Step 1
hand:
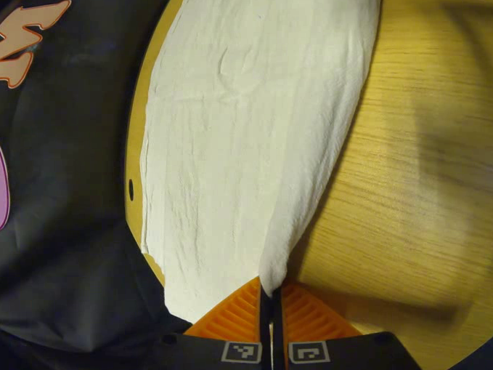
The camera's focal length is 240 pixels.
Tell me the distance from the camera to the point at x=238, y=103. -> roughly 0.151 m
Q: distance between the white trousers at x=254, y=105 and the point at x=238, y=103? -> roughly 0.018 m
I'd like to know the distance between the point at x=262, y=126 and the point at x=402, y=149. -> roughly 0.081 m
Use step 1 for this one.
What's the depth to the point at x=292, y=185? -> roughly 0.111 m
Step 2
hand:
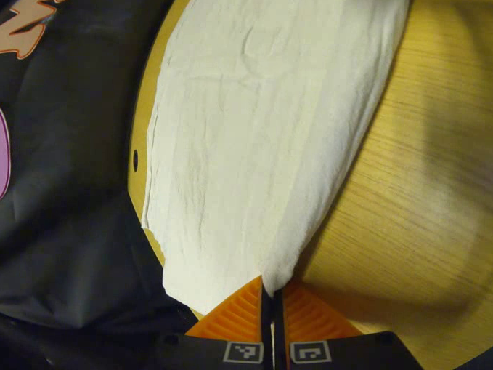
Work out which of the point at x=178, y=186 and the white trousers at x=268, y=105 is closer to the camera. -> the white trousers at x=268, y=105
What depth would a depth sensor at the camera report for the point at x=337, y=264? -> roughly 0.102 m
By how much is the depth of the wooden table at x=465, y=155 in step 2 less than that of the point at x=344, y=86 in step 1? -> 0.031 m
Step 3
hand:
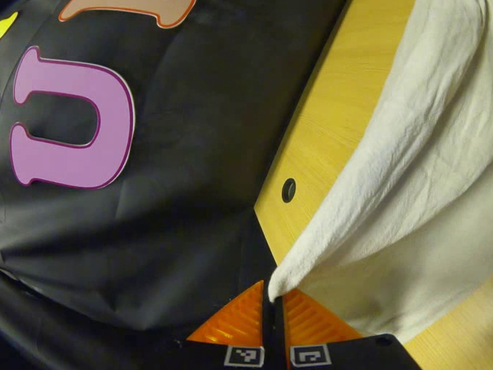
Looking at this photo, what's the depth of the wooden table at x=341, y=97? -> roughly 0.393 m
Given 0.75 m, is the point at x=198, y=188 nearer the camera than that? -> yes
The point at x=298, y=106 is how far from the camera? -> roughly 0.545 m
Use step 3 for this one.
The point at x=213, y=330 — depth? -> roughly 0.078 m
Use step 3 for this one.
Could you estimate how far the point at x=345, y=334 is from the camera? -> roughly 0.067 m
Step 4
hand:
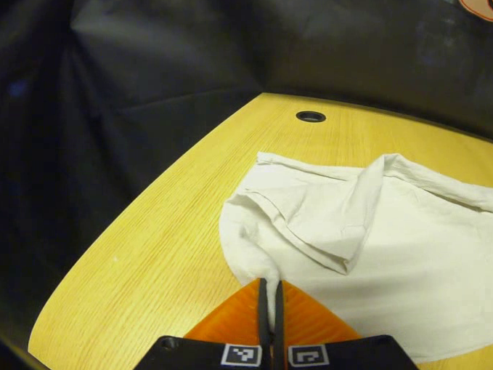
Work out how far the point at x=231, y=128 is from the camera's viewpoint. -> roughly 0.364 m
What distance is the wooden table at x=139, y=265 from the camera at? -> roughly 0.166 m
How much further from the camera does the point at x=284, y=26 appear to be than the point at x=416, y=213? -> roughly 0.198 m
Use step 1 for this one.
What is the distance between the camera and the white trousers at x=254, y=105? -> roughly 0.138 m
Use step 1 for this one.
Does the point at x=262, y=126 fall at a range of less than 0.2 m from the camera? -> yes
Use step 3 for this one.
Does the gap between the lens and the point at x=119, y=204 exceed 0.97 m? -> no
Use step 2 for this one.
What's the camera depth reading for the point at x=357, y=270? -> roughly 0.094 m
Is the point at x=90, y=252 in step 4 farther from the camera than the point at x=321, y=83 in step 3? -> no
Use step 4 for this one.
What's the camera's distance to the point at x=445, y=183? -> roughly 0.195 m
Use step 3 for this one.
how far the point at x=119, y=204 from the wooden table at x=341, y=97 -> roughly 0.533 m
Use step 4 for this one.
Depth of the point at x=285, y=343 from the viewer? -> roughly 0.071 m
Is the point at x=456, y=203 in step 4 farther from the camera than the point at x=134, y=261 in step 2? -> no
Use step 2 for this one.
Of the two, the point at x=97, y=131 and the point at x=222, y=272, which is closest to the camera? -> the point at x=222, y=272
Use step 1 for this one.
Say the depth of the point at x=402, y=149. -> roughly 0.074 m
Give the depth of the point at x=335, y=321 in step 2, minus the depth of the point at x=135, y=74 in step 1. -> -0.486 m
